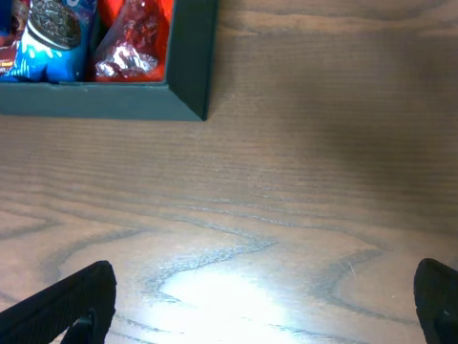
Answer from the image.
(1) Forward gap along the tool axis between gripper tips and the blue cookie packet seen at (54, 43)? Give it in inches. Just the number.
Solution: 6.4
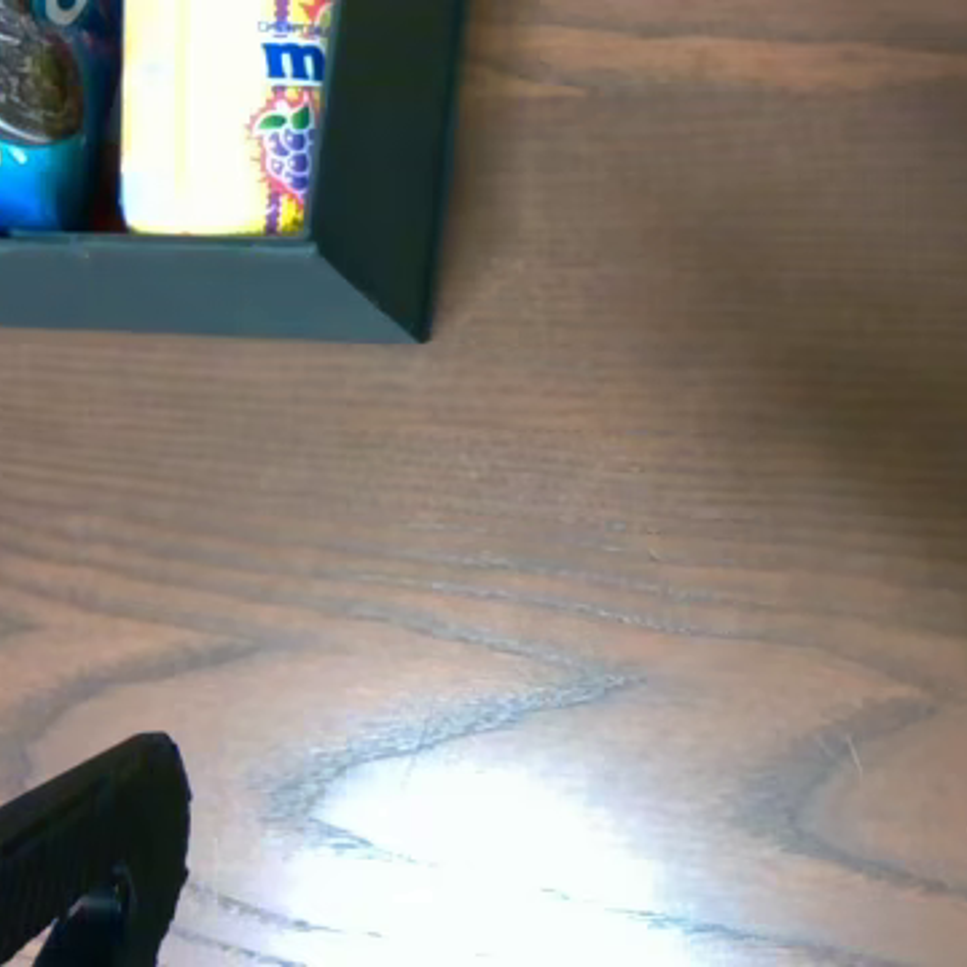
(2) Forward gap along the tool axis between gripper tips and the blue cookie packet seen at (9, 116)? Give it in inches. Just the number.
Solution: 6.4
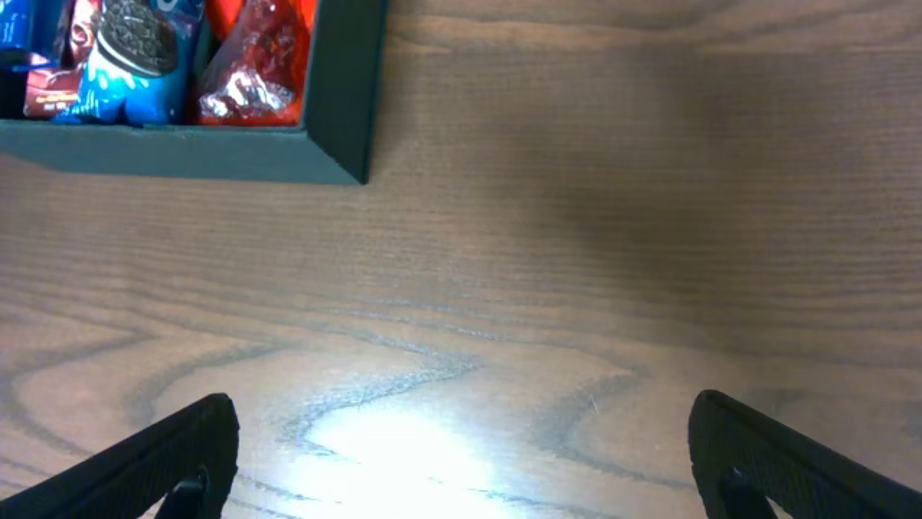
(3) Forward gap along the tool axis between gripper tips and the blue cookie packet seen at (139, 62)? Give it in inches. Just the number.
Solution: 6.4
